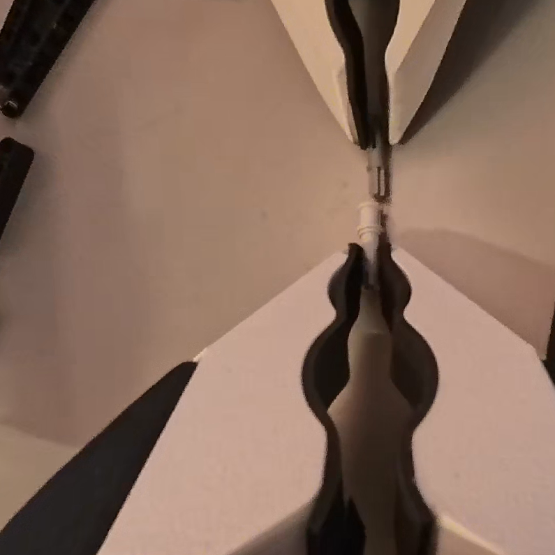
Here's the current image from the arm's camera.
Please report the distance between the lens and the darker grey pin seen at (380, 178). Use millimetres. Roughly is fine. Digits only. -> 155
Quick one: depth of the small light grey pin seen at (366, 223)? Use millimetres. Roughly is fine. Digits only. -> 150
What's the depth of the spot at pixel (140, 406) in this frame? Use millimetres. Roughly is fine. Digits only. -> 90
